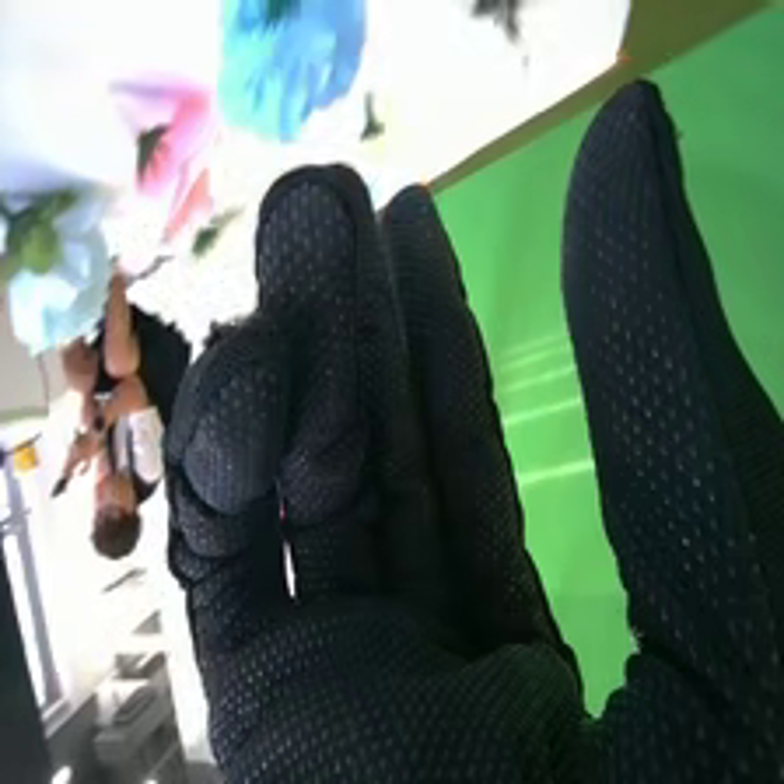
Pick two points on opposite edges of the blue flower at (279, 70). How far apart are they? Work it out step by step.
Physical span ≈ 4.2 cm
Endpoints: (218, 70), (355, 70)
Span in pixels = 355 - 218 = 137 px
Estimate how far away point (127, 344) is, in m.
2.077
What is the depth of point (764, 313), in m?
0.983
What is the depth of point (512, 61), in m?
0.219
